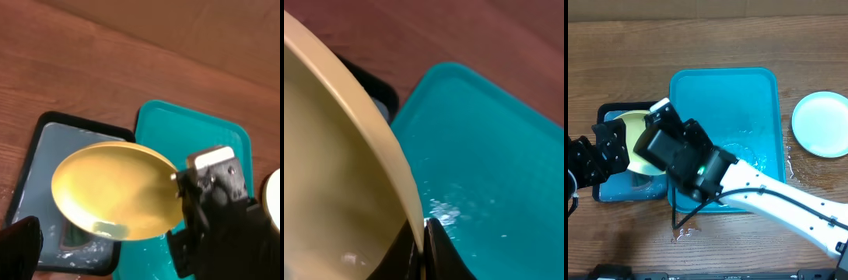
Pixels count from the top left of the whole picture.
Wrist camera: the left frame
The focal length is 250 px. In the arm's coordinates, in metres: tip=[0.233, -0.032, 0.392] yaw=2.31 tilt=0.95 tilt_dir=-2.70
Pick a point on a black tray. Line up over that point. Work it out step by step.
Black tray: at (44, 156)
Going straight down, the gripper lands at: (75, 251)
Error right in the image: about -0.082 m
Error up in the image: about 0.164 m
Image right, in the arm's axes = (cos(yaw), sin(yaw)) = (cos(2.31), sin(2.31)) = (-0.674, 0.739)
Image up, in the arm's axes = (-sin(yaw), cos(yaw)) = (-0.739, -0.674)
Move = error right * image right + error up * image up = -0.082 * (-0.674, 0.739) + 0.164 * (-0.739, -0.674) = (-0.066, -0.171) m
Target = tip + move = (0.233, -0.032) + (-0.066, -0.171) = (0.167, -0.203) m
Length of the move = sqrt((-0.066)^2 + (-0.171)^2) = 0.183 m
Lined up before moving (within 0.02 m)? 0.183 >= 0.02, so no
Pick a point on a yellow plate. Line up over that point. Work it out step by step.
Yellow plate: at (114, 190)
Going straight down, the gripper lands at: (75, 251)
Error right in the image: about 0.029 m
Error up in the image: about 0.078 m
Image right, in the arm's axes = (cos(yaw), sin(yaw)) = (cos(2.31), sin(2.31)) = (-0.674, 0.739)
Image up, in the arm's axes = (-sin(yaw), cos(yaw)) = (-0.739, -0.674)
Move = error right * image right + error up * image up = 0.029 * (-0.674, 0.739) + 0.078 * (-0.739, -0.674) = (-0.077, -0.031) m
Target = tip + move = (0.233, -0.032) + (-0.077, -0.031) = (0.156, -0.063) m
Length of the move = sqrt((-0.077)^2 + (-0.031)^2) = 0.083 m
Lined up before moving (within 0.02 m)? 0.083 >= 0.02, so no
